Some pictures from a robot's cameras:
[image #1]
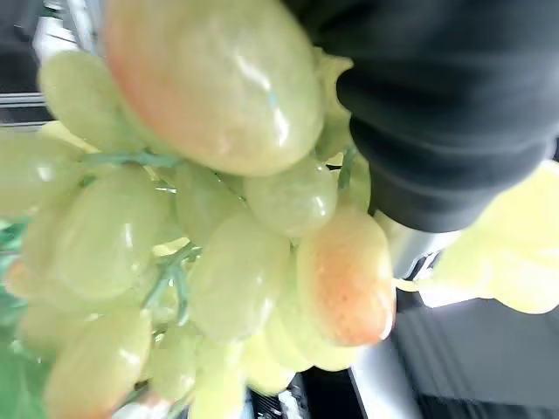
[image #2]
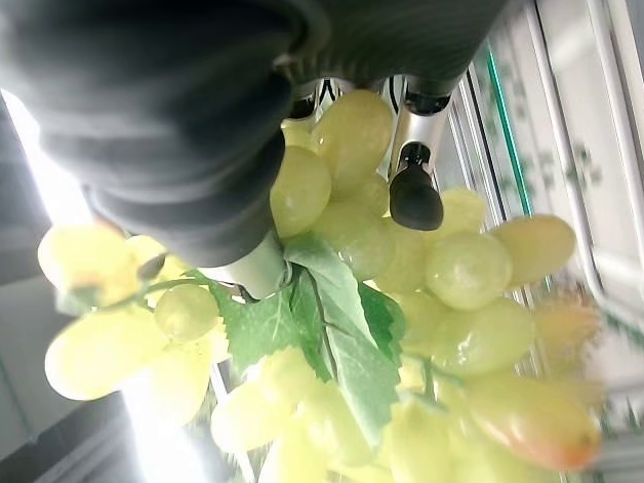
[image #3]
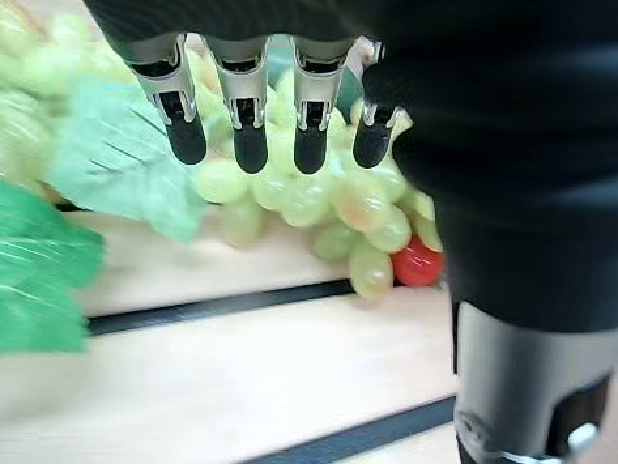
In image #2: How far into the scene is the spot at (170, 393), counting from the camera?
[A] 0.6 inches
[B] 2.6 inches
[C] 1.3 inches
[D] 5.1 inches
[D]
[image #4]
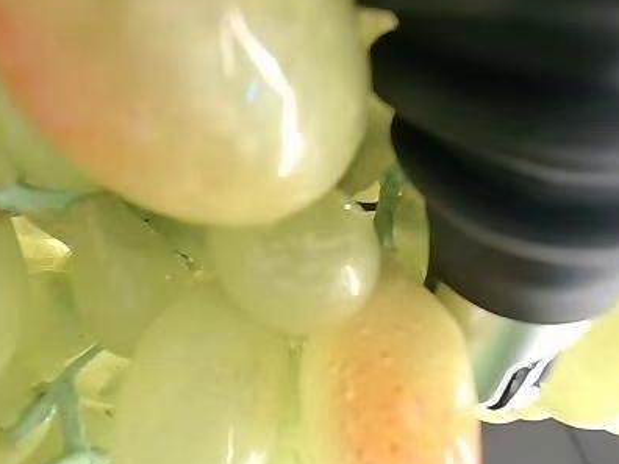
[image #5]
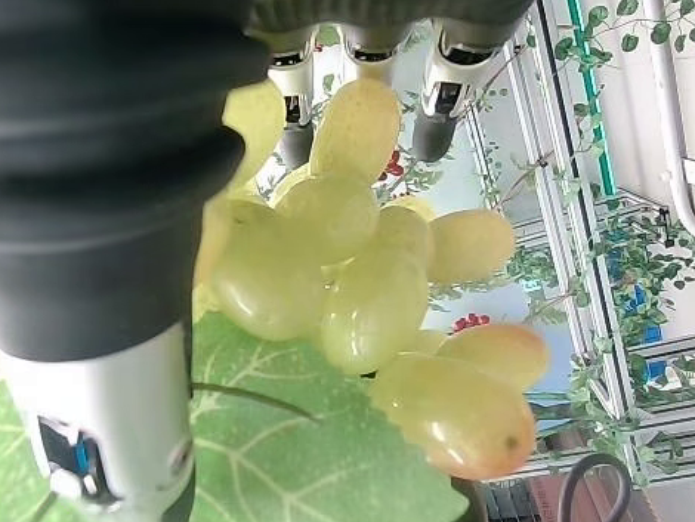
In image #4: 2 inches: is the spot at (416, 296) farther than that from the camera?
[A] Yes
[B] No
[A]
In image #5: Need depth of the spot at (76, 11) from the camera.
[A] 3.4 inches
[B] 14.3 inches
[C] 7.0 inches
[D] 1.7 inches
[D]
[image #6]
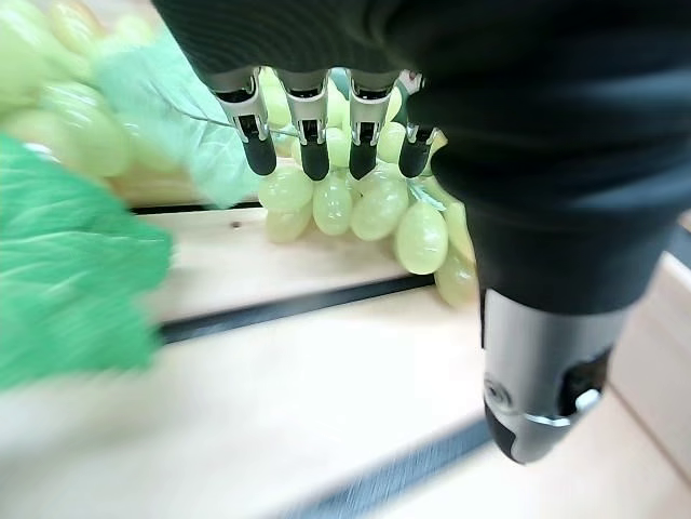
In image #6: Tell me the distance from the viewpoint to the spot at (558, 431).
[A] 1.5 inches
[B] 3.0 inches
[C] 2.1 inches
[B]
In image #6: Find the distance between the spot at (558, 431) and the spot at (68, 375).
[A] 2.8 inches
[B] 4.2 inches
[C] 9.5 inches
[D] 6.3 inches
[D]
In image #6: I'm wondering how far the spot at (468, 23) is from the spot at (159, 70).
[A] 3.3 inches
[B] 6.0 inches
[B]
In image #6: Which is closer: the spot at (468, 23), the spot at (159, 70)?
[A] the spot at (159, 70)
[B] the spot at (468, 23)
[B]
